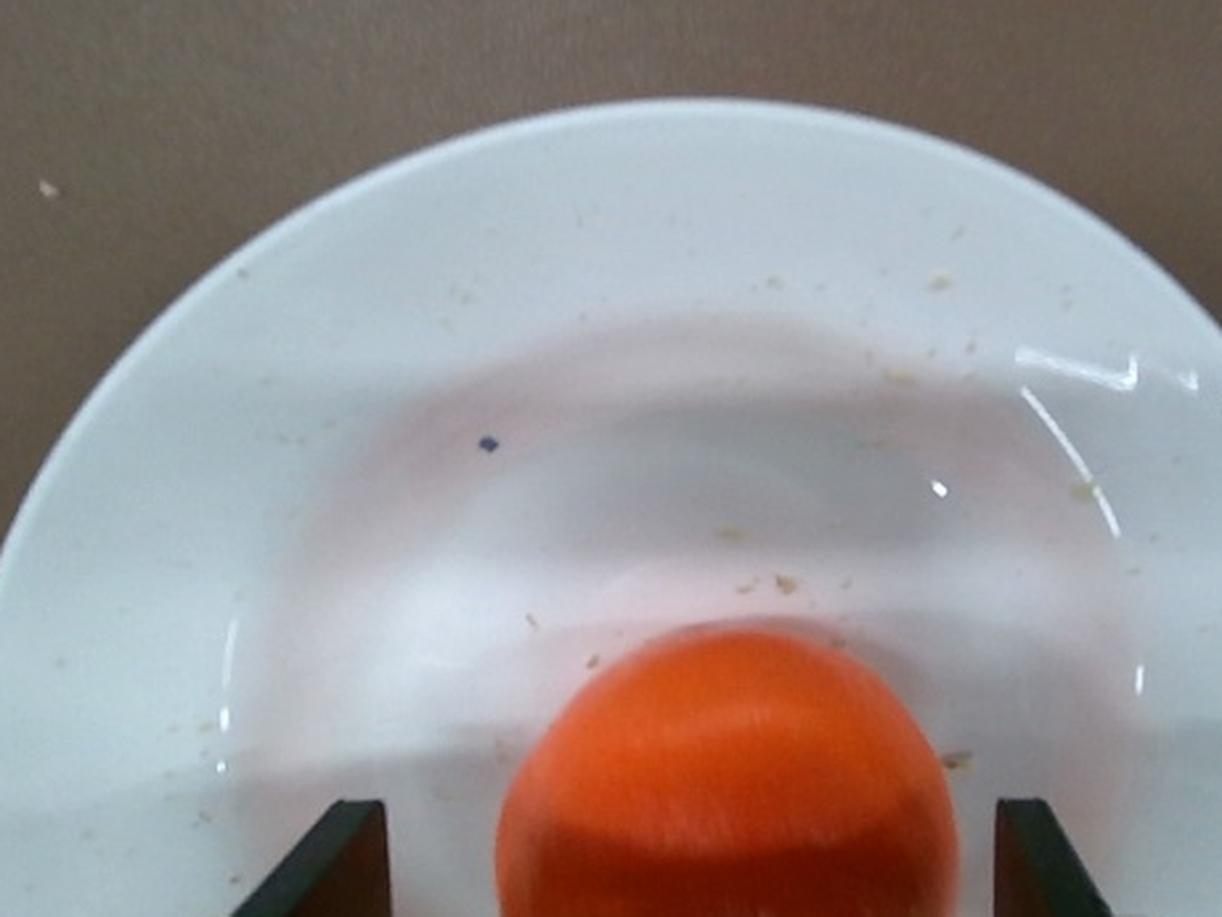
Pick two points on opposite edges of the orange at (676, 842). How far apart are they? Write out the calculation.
Real span ≈ 6.9 cm
Edge pixels: (497, 842), (958, 842)
Span in pixels = 958 - 497 = 461 px
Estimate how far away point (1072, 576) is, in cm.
19.2
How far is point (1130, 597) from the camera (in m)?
0.192
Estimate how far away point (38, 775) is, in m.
0.156
